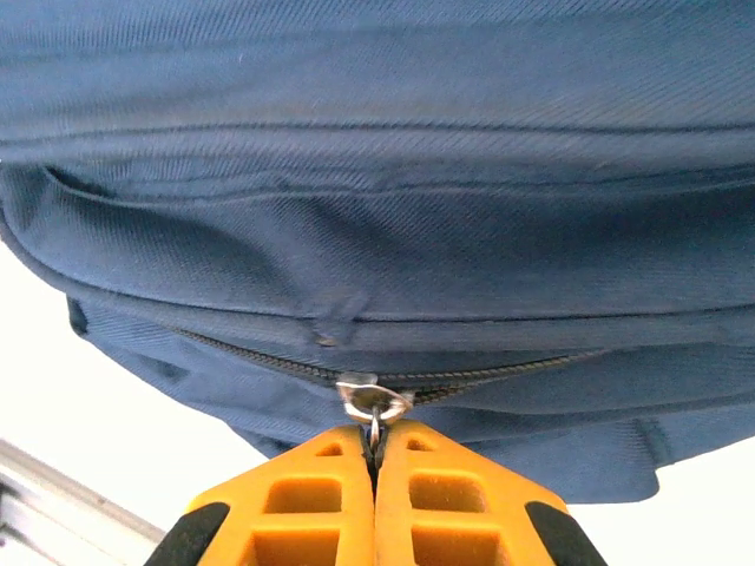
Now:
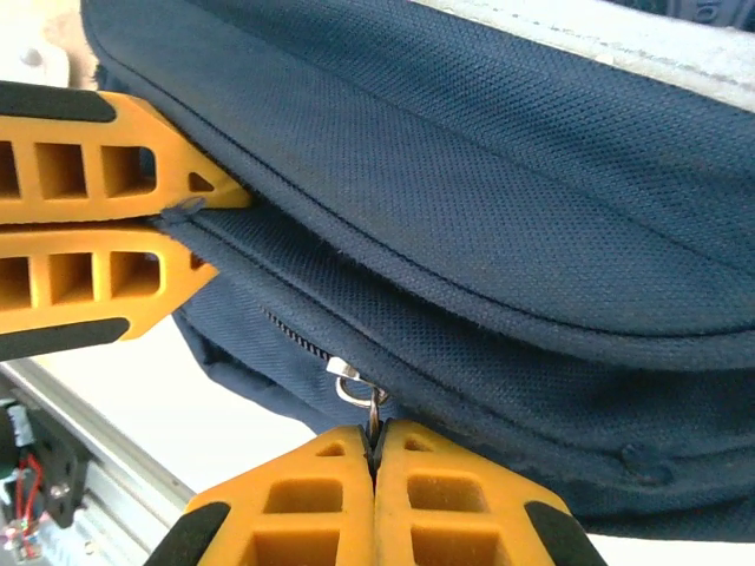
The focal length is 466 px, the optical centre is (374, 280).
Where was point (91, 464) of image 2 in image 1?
[6, 496]
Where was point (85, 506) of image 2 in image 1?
[3, 542]
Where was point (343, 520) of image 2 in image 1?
on the gripper
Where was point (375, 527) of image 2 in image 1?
on the gripper
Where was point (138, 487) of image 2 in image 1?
[58, 510]
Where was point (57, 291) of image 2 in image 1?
out of view
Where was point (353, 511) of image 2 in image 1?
on the gripper
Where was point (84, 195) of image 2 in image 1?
out of view
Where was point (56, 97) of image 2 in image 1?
moved
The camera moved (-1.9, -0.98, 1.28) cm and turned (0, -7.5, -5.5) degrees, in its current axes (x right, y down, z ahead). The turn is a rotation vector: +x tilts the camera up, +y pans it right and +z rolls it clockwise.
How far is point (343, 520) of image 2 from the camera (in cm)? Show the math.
In image 1: it moves with the camera, so can't triangulate
Depth ≈ 5.9 cm
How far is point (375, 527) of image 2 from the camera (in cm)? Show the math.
In image 1: it moves with the camera, so can't triangulate
Depth ≈ 5.8 cm
